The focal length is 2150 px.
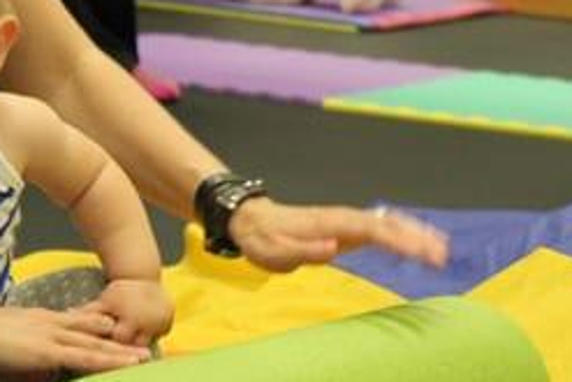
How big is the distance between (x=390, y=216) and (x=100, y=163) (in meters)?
0.23

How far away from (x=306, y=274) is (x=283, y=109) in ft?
4.73

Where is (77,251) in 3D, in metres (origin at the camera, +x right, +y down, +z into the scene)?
(-0.24, 0.07, 2.50)

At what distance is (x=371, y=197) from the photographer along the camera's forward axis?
298 centimetres

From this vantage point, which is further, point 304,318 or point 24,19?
point 304,318

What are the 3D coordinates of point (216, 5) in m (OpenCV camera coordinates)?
(-0.15, -0.41, 4.78)

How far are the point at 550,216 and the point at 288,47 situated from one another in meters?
2.03

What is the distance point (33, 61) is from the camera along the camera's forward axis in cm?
177

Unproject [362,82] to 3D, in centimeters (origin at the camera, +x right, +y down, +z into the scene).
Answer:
(14, -20, 391)

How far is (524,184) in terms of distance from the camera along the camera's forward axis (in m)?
3.12

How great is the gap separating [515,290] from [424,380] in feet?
2.14

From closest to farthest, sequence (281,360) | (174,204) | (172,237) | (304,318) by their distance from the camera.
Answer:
(281,360), (174,204), (304,318), (172,237)

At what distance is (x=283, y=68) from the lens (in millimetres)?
4026

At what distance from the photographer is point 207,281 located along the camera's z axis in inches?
86.5

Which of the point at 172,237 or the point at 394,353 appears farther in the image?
the point at 172,237

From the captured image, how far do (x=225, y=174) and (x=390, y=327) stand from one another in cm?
25

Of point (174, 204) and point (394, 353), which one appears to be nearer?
point (394, 353)

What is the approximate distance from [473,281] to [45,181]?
0.72 meters

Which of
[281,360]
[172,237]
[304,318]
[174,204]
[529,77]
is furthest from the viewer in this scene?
[529,77]

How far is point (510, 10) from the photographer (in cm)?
489

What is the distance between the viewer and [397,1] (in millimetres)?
4804

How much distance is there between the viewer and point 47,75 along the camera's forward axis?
5.80ft

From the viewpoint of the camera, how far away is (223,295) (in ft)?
7.03
